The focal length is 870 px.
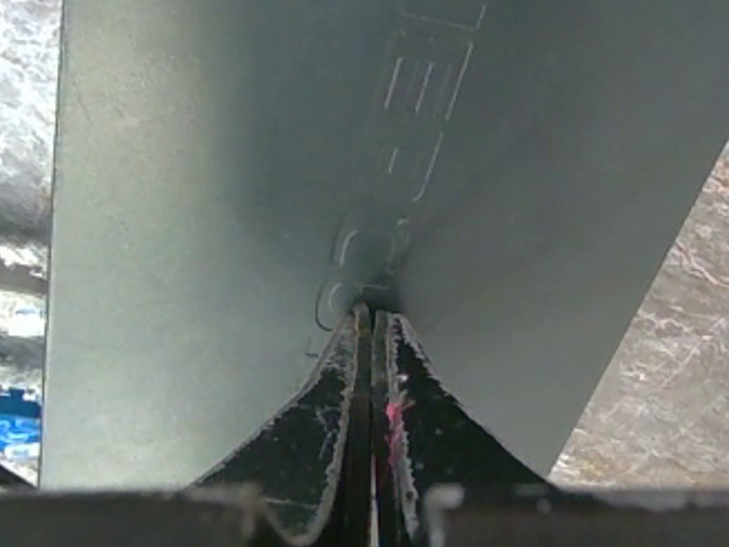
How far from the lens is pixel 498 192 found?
138mm

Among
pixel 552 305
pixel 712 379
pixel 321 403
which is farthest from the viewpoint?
pixel 712 379

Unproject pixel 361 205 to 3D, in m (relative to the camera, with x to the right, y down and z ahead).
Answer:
(0.000, -0.011, 0.138)

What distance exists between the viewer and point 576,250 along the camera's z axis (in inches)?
5.67

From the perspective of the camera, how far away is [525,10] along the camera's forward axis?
0.397ft

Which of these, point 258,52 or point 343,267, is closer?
point 258,52

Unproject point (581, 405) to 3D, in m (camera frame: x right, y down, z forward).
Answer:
(0.041, 0.024, 0.164)

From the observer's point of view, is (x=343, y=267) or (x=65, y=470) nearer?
(x=343, y=267)

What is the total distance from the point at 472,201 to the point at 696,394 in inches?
3.81

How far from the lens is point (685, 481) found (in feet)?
0.729

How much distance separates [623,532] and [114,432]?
0.468 feet

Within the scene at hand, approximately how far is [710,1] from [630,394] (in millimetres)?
105

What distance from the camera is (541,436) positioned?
16.7 centimetres

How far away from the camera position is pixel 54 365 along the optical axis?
0.155m

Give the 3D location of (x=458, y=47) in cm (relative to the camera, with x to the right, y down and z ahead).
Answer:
(1.4, -3.3, 12.4)

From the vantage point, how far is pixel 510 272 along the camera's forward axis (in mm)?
146

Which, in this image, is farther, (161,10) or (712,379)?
(712,379)

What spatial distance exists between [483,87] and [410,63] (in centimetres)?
1.2

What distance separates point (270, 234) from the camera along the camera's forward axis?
14.1 centimetres

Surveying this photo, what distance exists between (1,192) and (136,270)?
37 millimetres

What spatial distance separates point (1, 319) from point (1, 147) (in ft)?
0.101

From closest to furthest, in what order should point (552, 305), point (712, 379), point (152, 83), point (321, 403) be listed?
point (321, 403)
point (152, 83)
point (552, 305)
point (712, 379)

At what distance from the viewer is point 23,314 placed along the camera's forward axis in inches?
6.24
